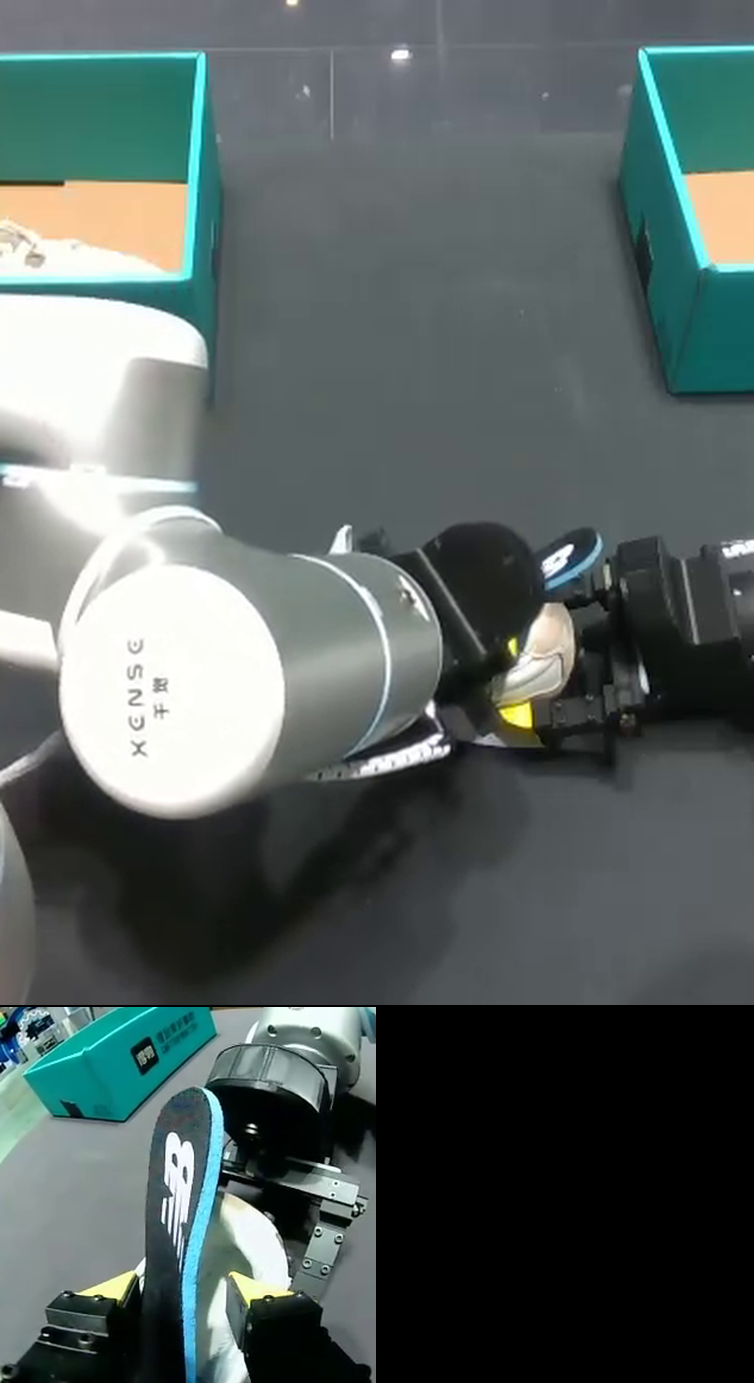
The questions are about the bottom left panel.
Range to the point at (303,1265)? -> 5.3 inches
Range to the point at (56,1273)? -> 10.5 inches
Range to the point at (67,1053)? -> 20.4 inches
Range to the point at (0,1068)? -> 156.9 inches
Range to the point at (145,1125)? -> 15.0 inches
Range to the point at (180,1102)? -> 4.3 inches
